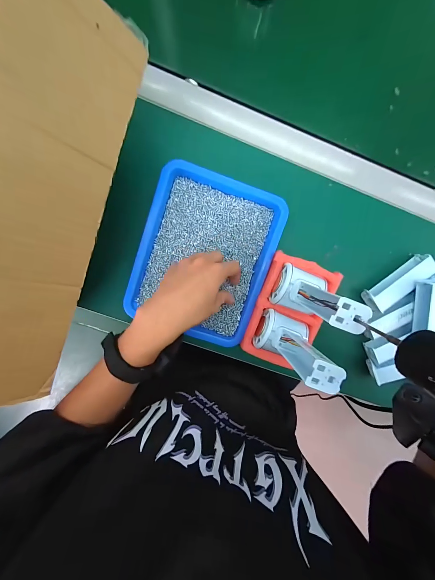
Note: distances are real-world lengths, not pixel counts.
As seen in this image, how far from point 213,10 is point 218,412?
1.02 meters

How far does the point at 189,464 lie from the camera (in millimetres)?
261

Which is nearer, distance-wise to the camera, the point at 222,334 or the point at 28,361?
the point at 28,361

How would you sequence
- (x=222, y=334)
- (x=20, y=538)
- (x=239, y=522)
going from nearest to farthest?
1. (x=20, y=538)
2. (x=239, y=522)
3. (x=222, y=334)

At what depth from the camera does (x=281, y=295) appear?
29.8 cm

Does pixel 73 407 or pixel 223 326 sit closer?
pixel 73 407

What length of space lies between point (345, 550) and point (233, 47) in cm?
110.5

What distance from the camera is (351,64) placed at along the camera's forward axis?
673 millimetres

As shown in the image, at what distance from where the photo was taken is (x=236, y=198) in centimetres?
33.0

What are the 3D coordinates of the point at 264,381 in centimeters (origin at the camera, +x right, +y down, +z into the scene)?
(8.5, 16.5, 43.9)

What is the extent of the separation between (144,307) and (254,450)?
22.6 cm

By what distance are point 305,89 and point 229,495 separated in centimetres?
100.9

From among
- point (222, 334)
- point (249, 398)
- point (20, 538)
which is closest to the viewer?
point (20, 538)

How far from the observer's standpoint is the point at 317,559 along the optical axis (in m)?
0.20

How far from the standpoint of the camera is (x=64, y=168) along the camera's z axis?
0.21 metres

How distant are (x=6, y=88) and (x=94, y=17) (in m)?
0.09

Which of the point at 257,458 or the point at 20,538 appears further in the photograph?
the point at 257,458

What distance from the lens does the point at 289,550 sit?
0.21m

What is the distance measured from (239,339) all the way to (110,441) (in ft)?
0.62

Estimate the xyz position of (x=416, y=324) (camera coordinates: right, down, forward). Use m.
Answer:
(0.283, 0.049, 0.344)

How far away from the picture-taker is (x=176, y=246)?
1.104 feet

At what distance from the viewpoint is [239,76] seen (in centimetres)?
79.9

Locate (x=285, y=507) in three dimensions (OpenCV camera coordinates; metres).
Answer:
(0.068, 0.217, 0.241)
